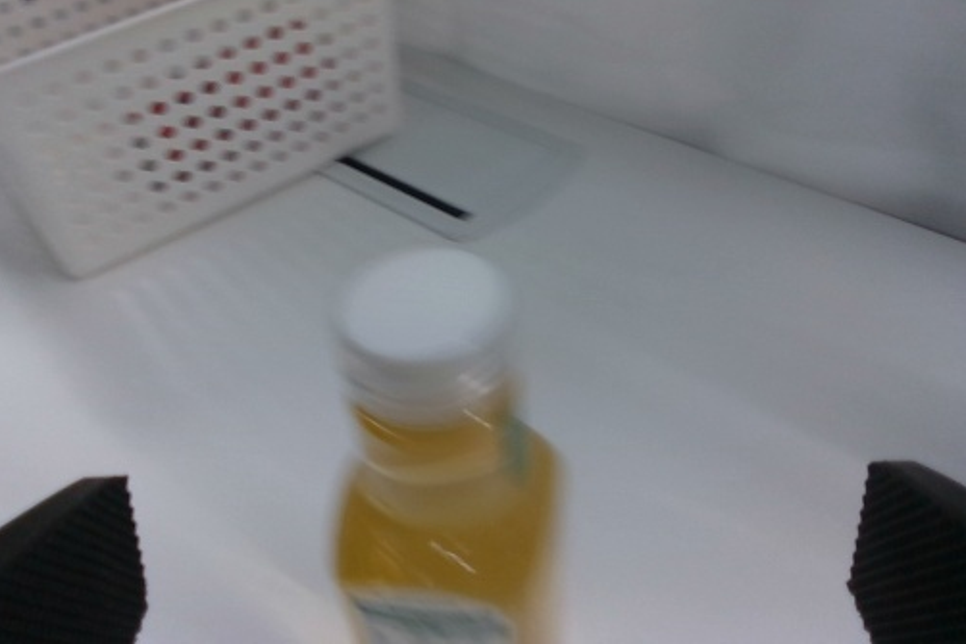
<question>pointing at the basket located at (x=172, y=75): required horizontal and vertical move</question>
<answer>Left 171 mm / up 24 mm</answer>
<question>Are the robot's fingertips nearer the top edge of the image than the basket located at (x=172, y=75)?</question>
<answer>No</answer>
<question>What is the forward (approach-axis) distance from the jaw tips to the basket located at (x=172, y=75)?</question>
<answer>387 mm</answer>
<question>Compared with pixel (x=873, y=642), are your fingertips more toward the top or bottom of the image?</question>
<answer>Top</answer>
